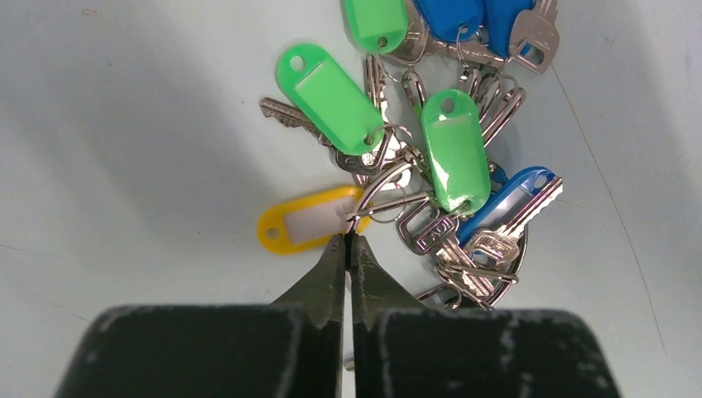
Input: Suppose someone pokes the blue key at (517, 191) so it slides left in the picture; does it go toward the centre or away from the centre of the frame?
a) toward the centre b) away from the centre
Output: a) toward the centre
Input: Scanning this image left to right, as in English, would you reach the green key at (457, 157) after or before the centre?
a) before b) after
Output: b) after
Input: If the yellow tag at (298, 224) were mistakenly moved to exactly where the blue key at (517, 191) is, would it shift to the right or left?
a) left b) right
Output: b) right
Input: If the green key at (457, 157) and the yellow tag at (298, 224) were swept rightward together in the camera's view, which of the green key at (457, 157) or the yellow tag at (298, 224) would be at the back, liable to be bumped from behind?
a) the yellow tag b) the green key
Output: a) the yellow tag
